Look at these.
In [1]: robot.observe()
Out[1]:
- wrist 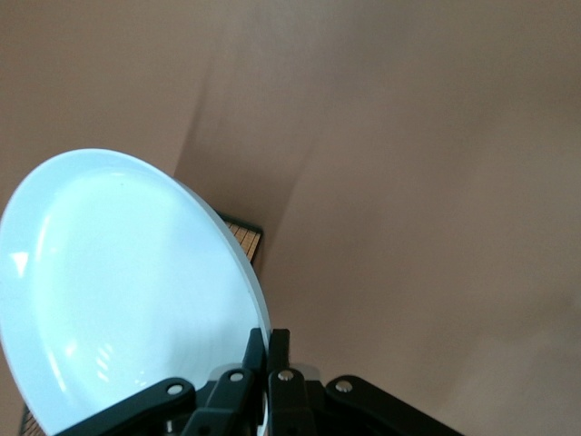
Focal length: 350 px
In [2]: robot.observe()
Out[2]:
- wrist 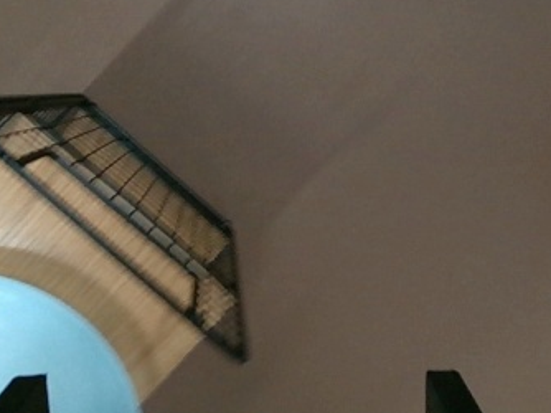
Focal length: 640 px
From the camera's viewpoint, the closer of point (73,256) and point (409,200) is point (73,256).
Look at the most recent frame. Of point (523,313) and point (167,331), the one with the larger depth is point (523,313).
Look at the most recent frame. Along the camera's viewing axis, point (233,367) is 21.1 inches out.
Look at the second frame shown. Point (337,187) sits 20.2 inches from the camera.
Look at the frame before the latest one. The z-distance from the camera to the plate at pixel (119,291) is 7.9 inches.
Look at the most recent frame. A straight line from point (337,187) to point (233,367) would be 6.7 inches long.
